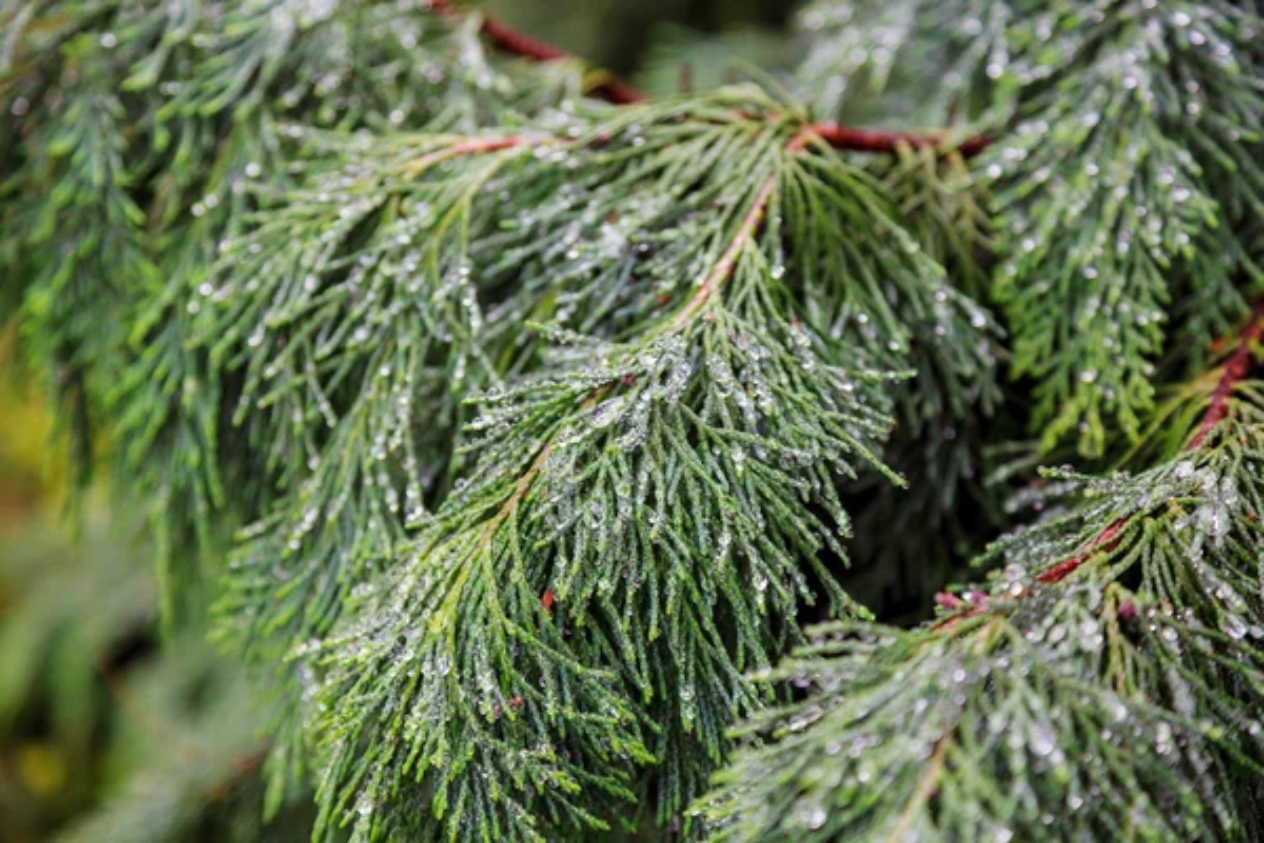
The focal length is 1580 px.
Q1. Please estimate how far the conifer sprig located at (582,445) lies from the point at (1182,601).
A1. About 11.5 centimetres

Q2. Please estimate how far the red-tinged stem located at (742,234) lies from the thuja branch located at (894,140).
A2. About 7.0 centimetres

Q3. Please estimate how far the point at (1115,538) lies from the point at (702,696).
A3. About 8.4 centimetres

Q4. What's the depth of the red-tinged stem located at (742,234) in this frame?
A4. About 33.2 centimetres

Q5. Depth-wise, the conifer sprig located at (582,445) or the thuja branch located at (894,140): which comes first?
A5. The conifer sprig

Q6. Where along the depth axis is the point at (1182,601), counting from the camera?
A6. About 29.2 centimetres

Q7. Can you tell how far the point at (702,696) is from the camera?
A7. About 30.5 centimetres

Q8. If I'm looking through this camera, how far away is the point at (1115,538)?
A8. About 29.8 centimetres

